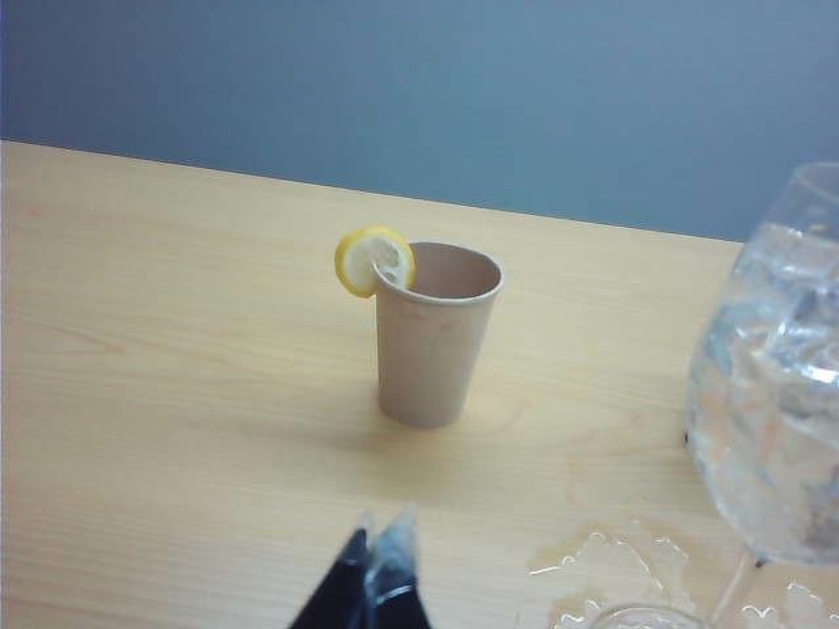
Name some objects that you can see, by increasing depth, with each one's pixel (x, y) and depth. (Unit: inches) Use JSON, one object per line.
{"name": "beige paper cup", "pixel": [430, 334], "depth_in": 12.3}
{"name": "yellow lemon slice", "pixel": [361, 250], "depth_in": 12.9}

